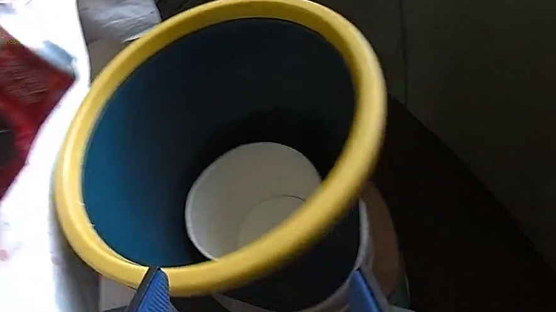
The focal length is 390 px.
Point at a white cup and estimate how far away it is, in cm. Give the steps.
Position in the image: (246, 192)
Edge pixels: (188, 234), (301, 153)
Size in pixels = sqrt((301 - 188)**2 + (234 - 153)**2) = 139 px
True size ~ 13.2 cm
Distance = focal length * true size / size in pixels = 390 * 13.2 / 139 = 37.0 cm
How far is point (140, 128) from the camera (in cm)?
33.3
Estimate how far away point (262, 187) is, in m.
0.384
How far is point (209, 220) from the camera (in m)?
0.381
